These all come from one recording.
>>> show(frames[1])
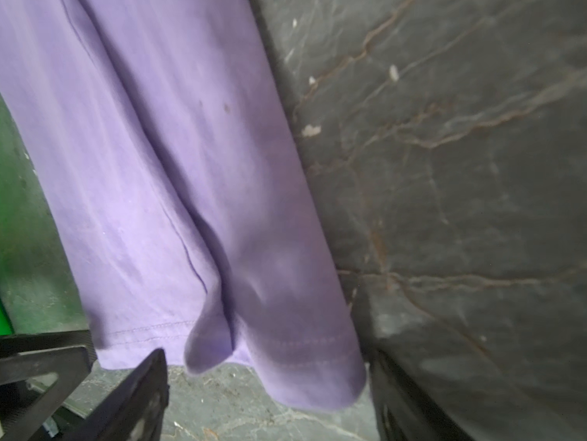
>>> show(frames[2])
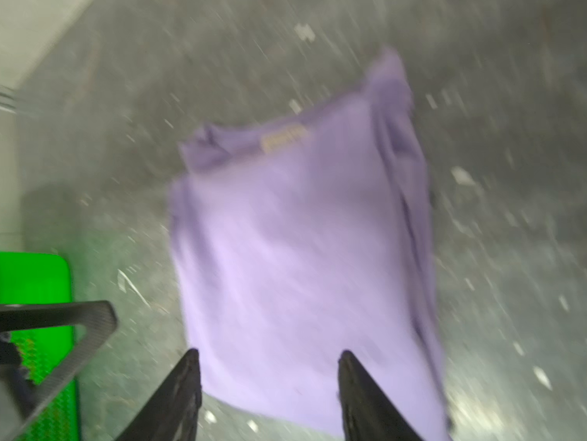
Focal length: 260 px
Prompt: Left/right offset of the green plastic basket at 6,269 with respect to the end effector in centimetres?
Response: 33.1 to the left

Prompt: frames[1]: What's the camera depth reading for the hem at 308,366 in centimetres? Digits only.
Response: 9.2

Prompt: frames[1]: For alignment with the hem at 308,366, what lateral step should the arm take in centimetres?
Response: 1.5 to the right

